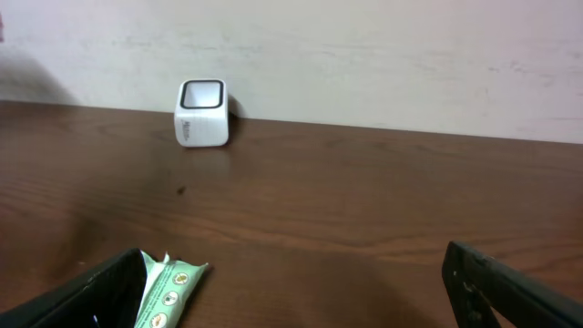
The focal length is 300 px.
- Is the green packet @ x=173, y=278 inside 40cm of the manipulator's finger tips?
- Yes
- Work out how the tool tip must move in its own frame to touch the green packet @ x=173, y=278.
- Left: 9.9cm; down: 12.2cm; forward: 11.4cm
